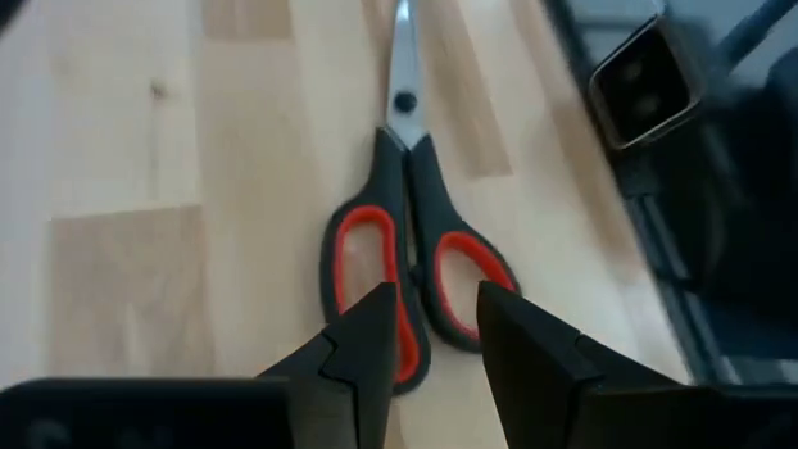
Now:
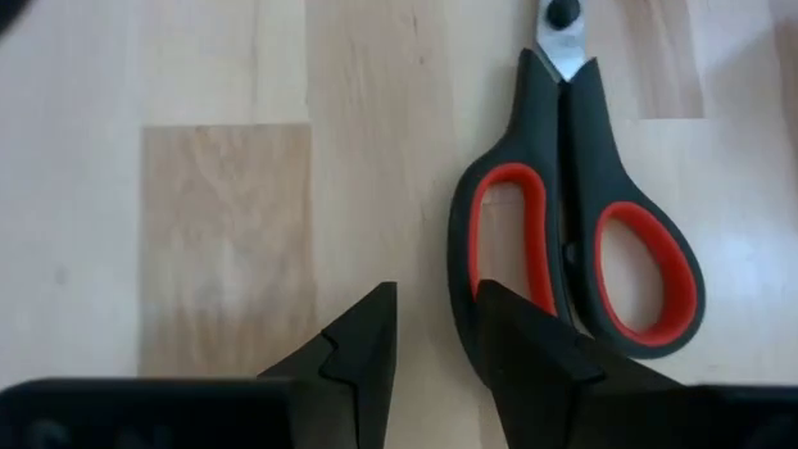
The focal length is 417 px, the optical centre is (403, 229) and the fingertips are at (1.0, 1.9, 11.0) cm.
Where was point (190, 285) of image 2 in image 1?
[95, 354]
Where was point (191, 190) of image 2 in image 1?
[96, 270]
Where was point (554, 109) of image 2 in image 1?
[400, 170]
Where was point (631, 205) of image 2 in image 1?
[461, 234]
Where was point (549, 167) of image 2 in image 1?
[398, 213]
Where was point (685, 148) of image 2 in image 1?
[501, 195]
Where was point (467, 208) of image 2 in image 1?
[334, 246]
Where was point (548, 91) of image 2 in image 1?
[395, 157]
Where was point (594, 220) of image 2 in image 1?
[434, 245]
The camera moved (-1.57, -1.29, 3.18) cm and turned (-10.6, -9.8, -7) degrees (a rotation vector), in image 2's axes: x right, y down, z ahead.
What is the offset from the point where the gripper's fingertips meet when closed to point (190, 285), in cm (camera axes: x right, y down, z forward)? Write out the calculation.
Match in image 1: (95, 354)
Lens distortion: small
Without the rotation = (95, 354) rotated by (10.6, 9.8, 7) degrees = (194, 236)
Parallax in y = 236 - 285 = -49 px
Pixels from centre = 236 - 229 = 7 px
Depth = (focal length · move down - pixels from centre · move ahead) / parallax = (417 · (-1.29) - 7 · 3.18) / (-49) = (-537.93 - 22.26) / (-49) = -560.19 / (-49) = 11.4 cm
Right of the camera = (x - centre x) · depth / focal length = (190 - 403) · 11.4 / 417 = -5.8 cm
Down from the camera = (y - centre y) · depth / focal length = (285 - 229) · 11.4 / 417 = 1.5 cm
Offset = (right, down, depth) - fingertips = (-5.8, 1.5, 11.4) - (1.0, 1.9, 11.0) = (-6.8, -0.4, 0.4) cm
Is that point where the fingertips would close? no
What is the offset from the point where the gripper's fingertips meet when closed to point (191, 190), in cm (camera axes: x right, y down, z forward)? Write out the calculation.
Match in image 1: (96, 270)
Lens distortion: small
Without the rotation = (96, 270) rotated by (10.6, 9.8, 7) degrees = (195, 162)
Parallax in y = 162 - 190 = -28 px
Pixels from centre = 162 - 229 = -67 px
Depth = (focal length · move down - pixels from centre · move ahead) / parallax = (417 · (-1.29) - (-67) · 3.18) / (-28) = (-537.93 - (-213.06)) / (-28) = -324.87 / (-28) = 11.6 cm
Right of the camera = (x - centre x) · depth / focal length = (191 - 403) · 11.6 / 417 = -5.9 cm
Down from the camera = (y - centre y) · depth / focal length = (190 - 229) · 11.6 / 417 = -1.1 cm
Offset = (right, down, depth) - fingertips = (-5.9, -1.1, 11.6) - (1.0, 1.9, 11.0) = (-6.9, -3.0, 0.6) cm
Is that point where the fingertips would close? no
